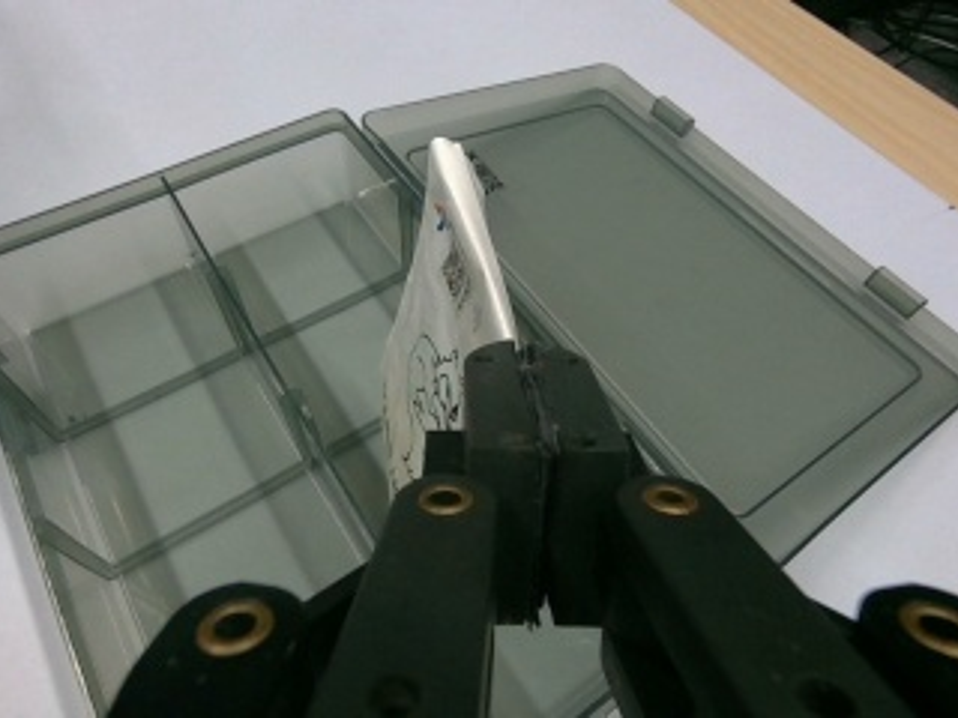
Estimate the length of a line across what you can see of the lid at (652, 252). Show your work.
Physical size ≈ 20.3 cm
Endpoints: (479, 89), (882, 469)
Apparent size = √((882 − 479)² + (469 − 89)²) = 554 px
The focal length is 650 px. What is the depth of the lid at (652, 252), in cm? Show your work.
Distance = focal length × physical size / apparent size = 650 × 20.3 / 554 = 23.8 cm
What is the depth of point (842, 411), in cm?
21.1
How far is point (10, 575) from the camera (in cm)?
17.7
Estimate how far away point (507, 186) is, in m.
0.257
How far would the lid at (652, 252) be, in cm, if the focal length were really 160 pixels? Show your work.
Distance = focal length × physical size / apparent size = 160 × 20.3 / 554 = 5.9 cm
